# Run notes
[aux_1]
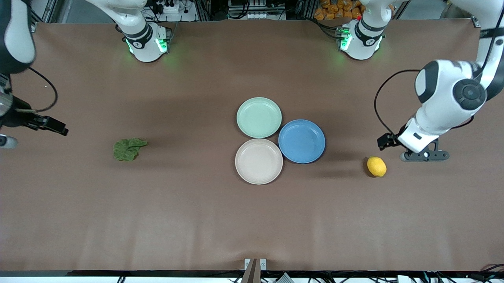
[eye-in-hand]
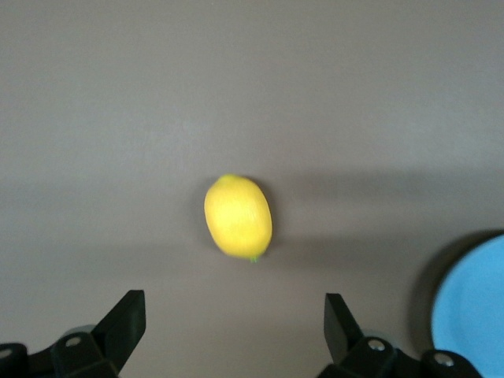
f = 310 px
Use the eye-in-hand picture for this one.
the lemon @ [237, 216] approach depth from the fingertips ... 12.0 cm.
